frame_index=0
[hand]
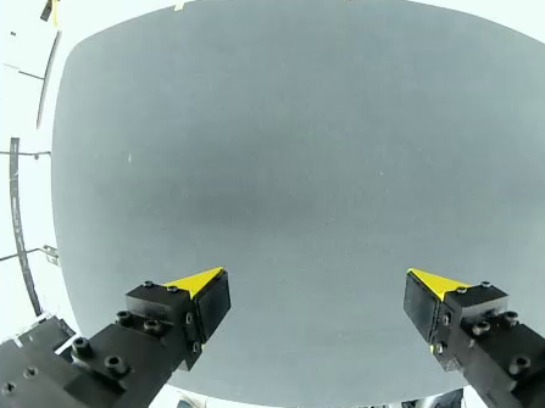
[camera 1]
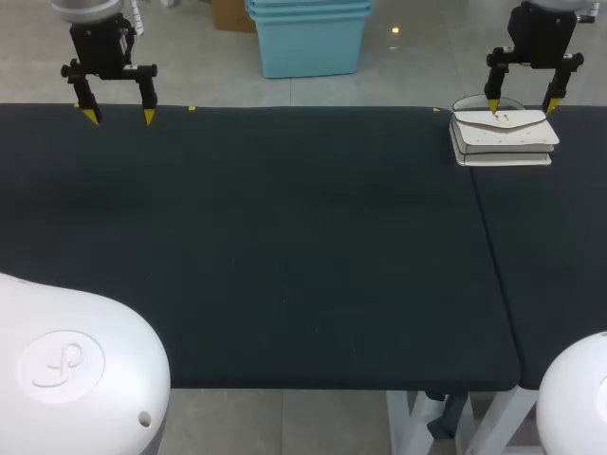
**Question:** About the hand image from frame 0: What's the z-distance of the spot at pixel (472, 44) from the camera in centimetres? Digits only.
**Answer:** 24.3

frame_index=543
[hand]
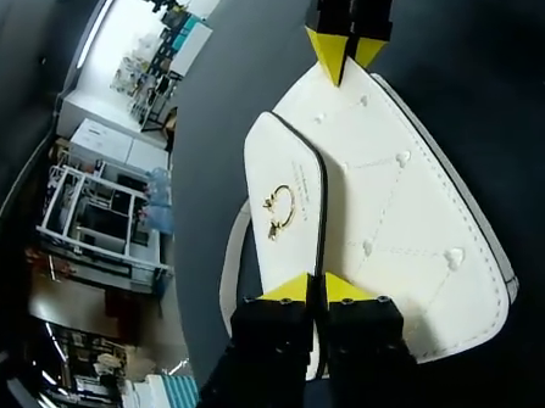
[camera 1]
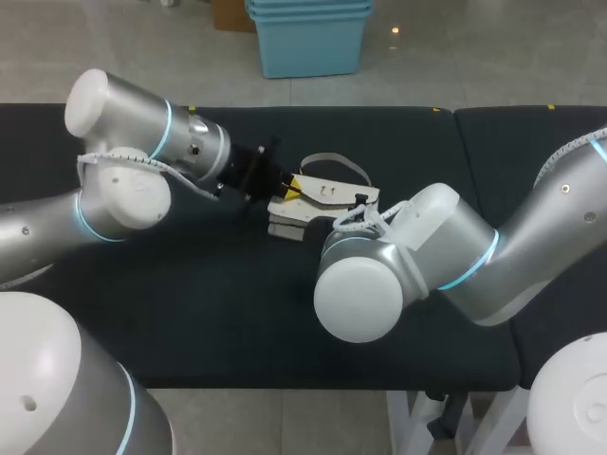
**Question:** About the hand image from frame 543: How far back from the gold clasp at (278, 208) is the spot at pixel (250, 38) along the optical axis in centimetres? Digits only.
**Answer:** 35.7

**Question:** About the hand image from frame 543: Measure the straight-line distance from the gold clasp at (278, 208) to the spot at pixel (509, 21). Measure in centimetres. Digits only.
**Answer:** 22.5

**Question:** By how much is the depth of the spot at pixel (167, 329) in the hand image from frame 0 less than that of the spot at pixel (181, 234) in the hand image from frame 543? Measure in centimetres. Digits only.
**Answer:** 41.8

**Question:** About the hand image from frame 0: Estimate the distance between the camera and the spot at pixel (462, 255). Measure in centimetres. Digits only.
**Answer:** 28.3

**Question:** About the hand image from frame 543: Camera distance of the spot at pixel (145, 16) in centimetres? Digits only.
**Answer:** 346.1

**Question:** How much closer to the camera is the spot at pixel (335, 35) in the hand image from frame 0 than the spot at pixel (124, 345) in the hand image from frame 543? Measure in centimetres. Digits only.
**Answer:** 286.2

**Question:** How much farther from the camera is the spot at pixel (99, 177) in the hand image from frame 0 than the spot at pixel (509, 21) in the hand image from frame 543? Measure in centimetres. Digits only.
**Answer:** 28.0

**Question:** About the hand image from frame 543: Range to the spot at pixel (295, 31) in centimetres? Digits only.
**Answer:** 34.1

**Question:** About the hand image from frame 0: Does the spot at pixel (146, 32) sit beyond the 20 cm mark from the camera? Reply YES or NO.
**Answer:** YES

